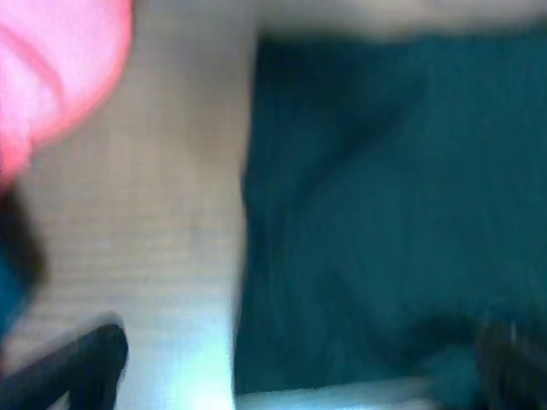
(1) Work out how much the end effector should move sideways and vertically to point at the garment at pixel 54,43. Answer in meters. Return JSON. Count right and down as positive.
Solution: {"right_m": -0.169, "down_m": -0.061}
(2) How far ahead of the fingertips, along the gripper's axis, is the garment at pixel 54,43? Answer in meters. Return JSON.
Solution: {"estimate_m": 0.202}
